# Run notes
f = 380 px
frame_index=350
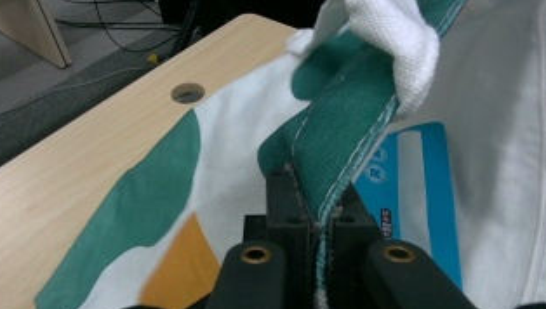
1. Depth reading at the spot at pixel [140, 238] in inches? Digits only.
14.9
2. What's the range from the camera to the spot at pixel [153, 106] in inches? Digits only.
21.4
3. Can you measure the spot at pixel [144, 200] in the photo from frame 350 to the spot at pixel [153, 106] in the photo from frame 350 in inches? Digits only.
7.4
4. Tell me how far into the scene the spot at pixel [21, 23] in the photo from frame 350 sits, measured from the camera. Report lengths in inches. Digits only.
64.8
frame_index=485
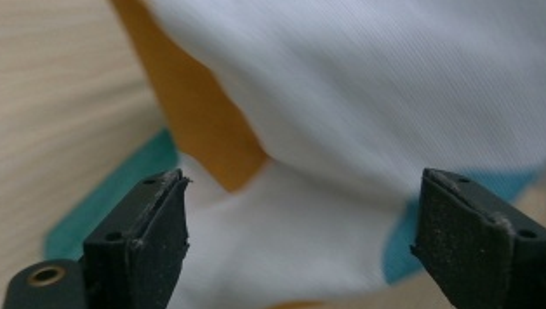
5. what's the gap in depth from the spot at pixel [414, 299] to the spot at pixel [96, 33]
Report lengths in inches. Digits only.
3.0
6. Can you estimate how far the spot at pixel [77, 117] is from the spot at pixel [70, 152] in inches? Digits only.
1.3
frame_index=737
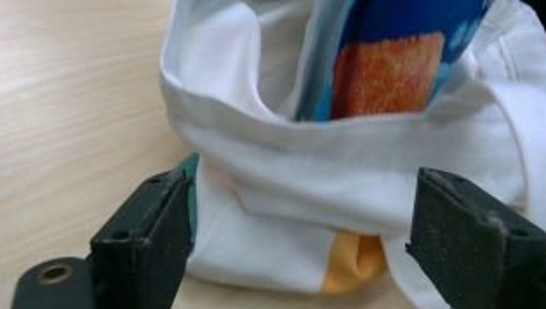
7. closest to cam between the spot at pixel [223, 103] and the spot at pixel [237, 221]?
spot at pixel [223, 103]
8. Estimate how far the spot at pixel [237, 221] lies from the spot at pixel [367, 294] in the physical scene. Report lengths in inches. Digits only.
3.4
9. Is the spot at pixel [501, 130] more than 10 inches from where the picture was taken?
No
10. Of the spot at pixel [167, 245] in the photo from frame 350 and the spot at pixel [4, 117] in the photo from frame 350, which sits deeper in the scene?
spot at pixel [4, 117] in the photo from frame 350
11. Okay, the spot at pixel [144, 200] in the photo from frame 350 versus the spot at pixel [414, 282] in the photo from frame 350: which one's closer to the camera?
spot at pixel [414, 282] in the photo from frame 350
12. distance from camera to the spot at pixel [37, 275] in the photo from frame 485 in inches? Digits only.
2.5
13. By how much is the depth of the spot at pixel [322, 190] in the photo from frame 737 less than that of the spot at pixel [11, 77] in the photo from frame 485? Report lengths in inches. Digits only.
4.5
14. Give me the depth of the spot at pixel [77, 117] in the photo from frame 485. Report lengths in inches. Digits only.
10.7
